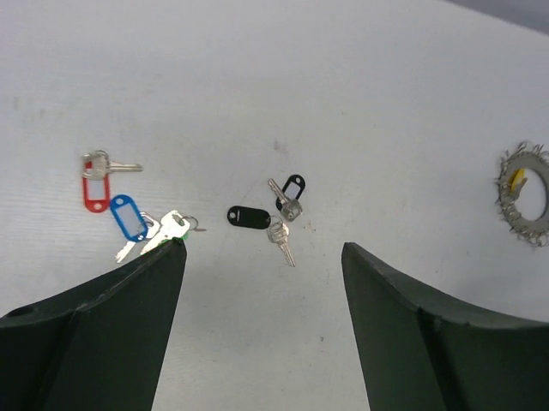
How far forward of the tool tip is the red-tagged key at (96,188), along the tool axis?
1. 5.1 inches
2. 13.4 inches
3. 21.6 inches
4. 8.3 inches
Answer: 1. 5.1 inches
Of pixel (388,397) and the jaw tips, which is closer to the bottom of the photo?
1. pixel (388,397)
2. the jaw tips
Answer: 1. pixel (388,397)
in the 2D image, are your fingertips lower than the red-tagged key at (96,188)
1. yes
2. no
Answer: 1. yes
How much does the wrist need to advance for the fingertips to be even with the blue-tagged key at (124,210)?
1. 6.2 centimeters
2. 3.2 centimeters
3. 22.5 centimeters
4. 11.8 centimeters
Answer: 4. 11.8 centimeters
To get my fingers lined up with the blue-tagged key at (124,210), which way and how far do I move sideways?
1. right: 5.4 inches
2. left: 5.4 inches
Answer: 2. left: 5.4 inches
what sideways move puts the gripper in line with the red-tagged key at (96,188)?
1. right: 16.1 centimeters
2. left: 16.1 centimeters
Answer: 2. left: 16.1 centimeters
